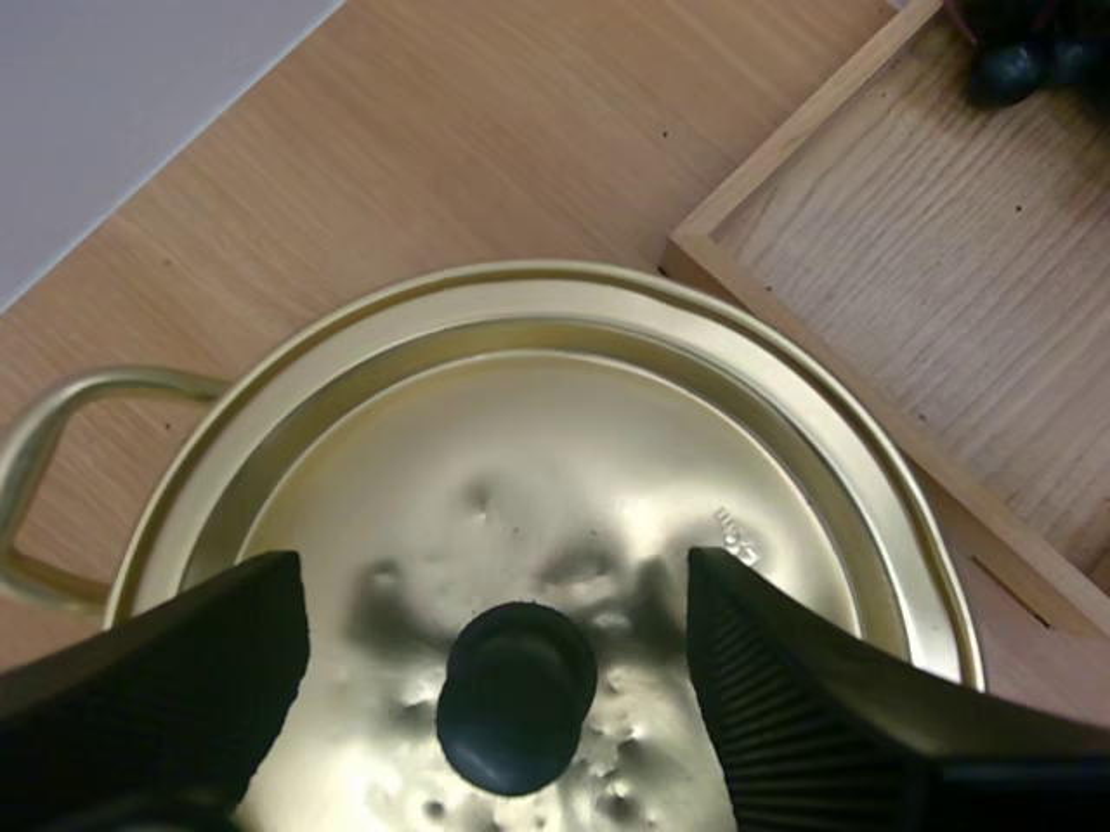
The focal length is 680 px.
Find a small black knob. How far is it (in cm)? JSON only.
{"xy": [515, 695], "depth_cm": 10.3}
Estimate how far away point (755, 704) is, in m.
0.087
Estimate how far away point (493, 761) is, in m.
0.101
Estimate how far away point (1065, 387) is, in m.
0.201
